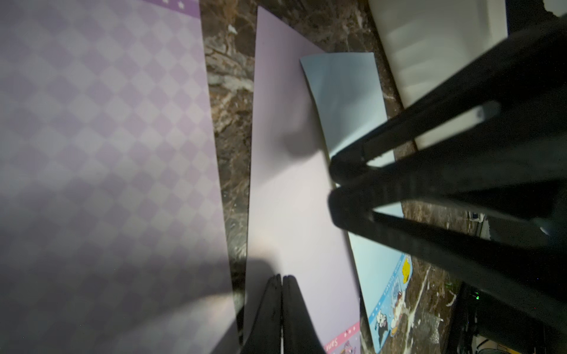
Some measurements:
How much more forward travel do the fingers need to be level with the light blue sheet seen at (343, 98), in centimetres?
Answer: 8.4 centimetres or so.
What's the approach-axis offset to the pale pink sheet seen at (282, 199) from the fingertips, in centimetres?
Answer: I'd say 2.3 centimetres.
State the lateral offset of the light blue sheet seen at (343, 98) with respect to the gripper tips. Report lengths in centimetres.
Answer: Should be 4.5 centimetres to the right.
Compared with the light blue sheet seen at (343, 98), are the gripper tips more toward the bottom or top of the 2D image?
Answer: The gripper tips are closer to the bottom edge than the light blue sheet seen at (343, 98).
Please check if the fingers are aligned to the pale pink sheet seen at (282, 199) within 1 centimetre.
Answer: No
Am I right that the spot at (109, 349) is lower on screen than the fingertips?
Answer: Yes.
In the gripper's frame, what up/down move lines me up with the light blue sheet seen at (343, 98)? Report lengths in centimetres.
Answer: Go 6.8 centimetres up.
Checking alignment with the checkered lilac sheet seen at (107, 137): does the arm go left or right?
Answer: left
